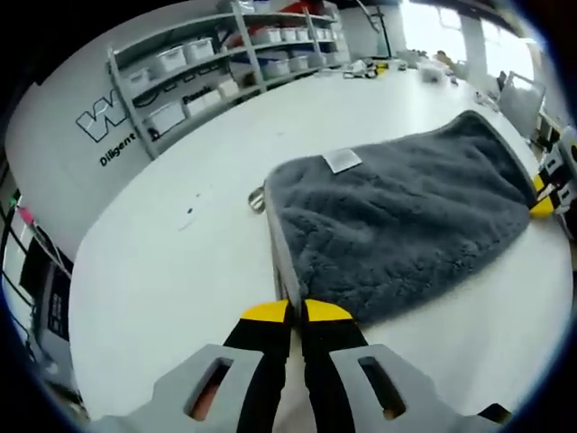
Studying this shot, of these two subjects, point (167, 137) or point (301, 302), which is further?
point (167, 137)

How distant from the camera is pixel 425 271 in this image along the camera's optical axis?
0.106 meters

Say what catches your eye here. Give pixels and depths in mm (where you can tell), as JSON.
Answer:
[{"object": "grey fluffy towel", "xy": [397, 221], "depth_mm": 130}, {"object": "small metal ring", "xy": [257, 198]}, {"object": "white label", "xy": [341, 161]}, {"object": "white table", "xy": [171, 271], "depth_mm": 186}]

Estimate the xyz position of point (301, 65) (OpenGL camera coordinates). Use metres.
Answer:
(0.164, 2.461, -2.417)

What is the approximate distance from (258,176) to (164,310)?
21.3 centimetres

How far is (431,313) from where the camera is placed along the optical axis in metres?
0.096

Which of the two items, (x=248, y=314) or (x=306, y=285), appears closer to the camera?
(x=248, y=314)

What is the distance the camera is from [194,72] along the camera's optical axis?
5.709ft

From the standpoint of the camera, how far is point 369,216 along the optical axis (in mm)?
139

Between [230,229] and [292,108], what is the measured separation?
0.430 meters

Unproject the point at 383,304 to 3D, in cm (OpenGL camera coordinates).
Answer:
(6.0, -5.7, -10.4)

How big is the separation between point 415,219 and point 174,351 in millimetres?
237

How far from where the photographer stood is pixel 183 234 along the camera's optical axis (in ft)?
0.739

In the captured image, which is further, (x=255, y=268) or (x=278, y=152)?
(x=278, y=152)

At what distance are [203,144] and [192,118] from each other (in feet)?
5.404

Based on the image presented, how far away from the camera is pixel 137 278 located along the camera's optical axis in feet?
0.629

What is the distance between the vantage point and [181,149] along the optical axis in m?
0.543

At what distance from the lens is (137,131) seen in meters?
1.523
